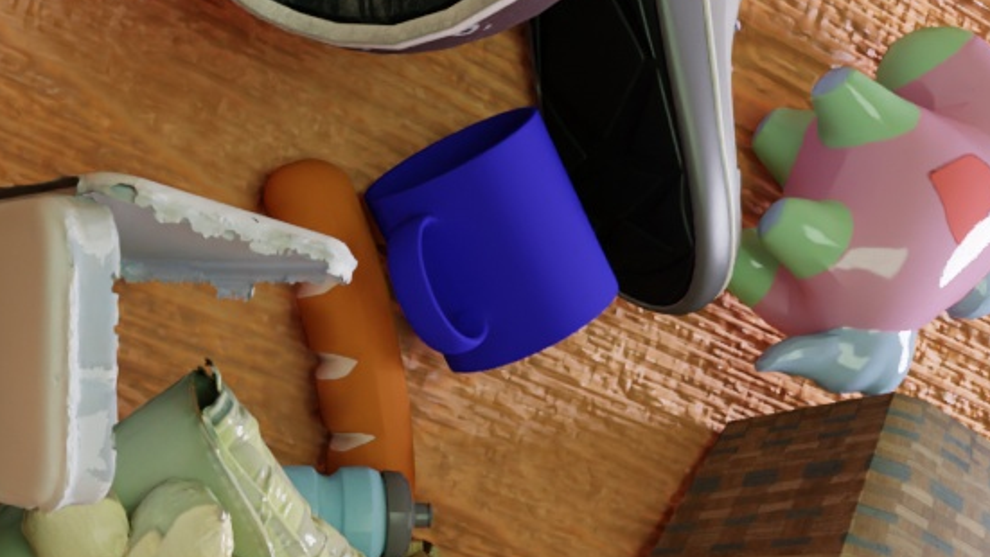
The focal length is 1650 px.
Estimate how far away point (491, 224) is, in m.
0.647
